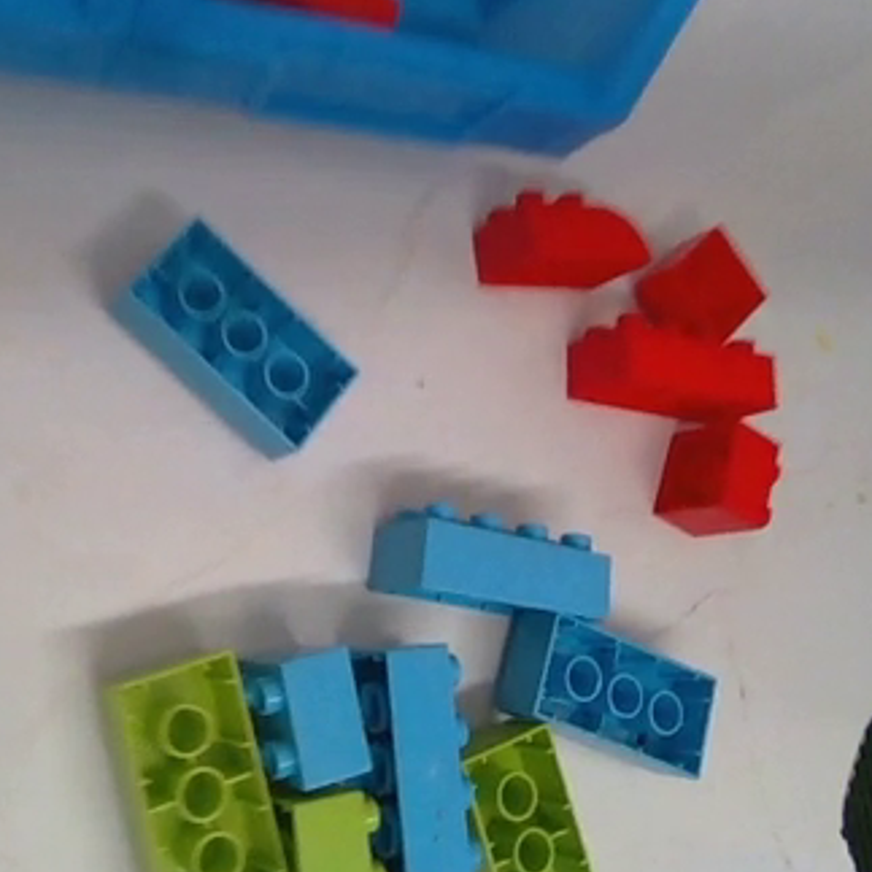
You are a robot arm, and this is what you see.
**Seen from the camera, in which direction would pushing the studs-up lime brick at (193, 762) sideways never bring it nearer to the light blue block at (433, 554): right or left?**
left

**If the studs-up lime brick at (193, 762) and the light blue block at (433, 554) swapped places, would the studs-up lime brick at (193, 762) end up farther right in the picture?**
yes

